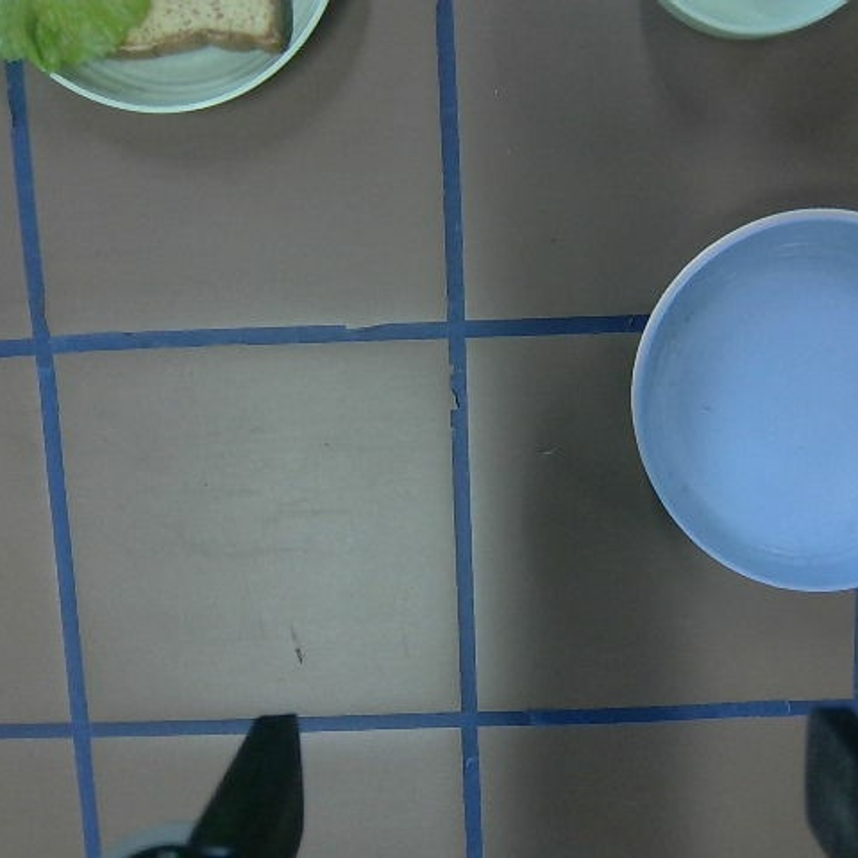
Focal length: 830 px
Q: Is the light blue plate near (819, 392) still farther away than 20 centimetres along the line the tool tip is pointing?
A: Yes.
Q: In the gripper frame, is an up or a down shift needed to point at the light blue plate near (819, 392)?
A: Up.
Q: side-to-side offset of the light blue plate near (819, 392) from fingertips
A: 17.6 centimetres to the right.
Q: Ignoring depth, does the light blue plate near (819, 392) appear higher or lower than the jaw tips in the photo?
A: Higher.
